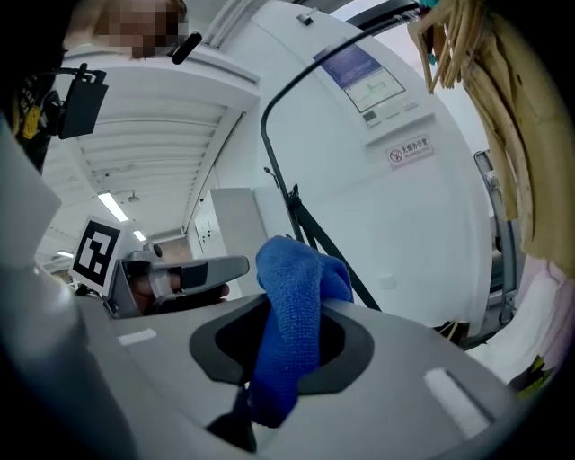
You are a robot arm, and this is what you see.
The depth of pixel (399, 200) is 58.8 centimetres.
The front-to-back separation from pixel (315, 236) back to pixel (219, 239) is 66.6 centimetres.
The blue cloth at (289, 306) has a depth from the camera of 7.3 centimetres.
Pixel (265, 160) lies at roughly 116.8 centimetres from the camera.
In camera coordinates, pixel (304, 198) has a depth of 98.0 centimetres.
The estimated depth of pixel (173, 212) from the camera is 348.1 centimetres.
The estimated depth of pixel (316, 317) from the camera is 7.1 centimetres.
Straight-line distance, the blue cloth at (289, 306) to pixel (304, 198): 95.3 centimetres.
